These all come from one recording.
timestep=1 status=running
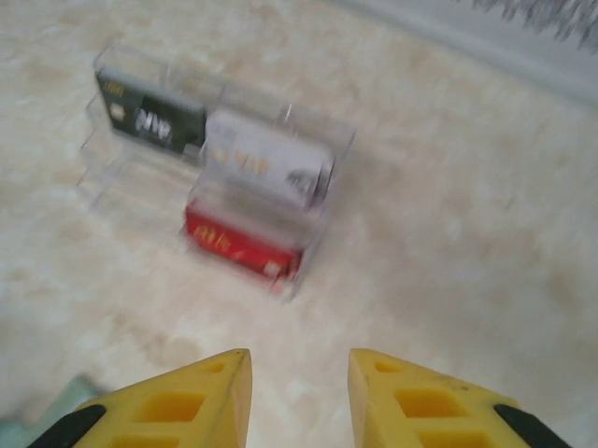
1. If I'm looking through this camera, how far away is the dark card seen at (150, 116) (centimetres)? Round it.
27
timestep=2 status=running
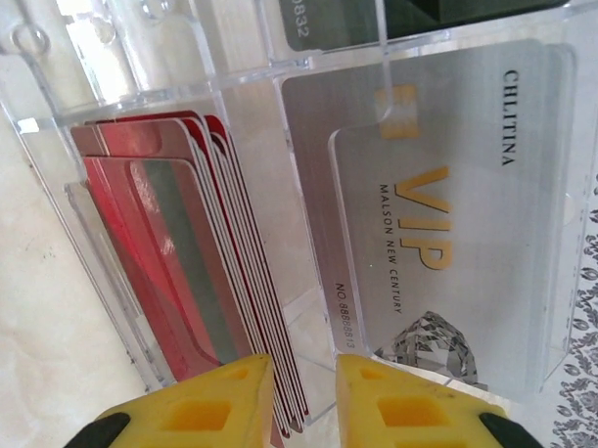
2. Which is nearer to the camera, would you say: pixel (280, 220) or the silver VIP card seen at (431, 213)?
silver VIP card seen at (431, 213)
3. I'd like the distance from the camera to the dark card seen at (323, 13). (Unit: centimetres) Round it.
8
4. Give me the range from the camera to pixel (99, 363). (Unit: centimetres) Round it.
12
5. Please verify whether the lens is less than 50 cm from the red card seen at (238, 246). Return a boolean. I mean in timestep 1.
True
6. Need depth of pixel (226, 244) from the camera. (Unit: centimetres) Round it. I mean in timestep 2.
8
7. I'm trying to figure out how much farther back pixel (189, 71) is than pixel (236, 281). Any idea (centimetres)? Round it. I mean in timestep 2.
4
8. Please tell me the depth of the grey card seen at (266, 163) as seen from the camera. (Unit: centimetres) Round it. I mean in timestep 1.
25
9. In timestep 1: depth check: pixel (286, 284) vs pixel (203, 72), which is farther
pixel (203, 72)
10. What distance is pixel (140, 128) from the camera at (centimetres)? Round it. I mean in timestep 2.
8
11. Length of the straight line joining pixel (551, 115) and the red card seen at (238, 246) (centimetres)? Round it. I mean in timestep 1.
36
